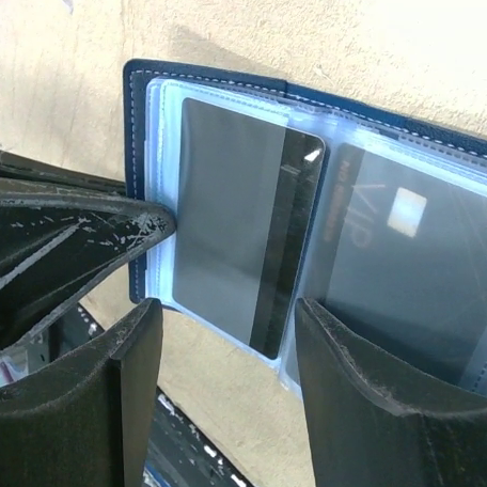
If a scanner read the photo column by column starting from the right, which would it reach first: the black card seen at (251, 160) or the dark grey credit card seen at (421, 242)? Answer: the dark grey credit card
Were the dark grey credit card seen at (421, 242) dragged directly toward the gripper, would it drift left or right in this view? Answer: left
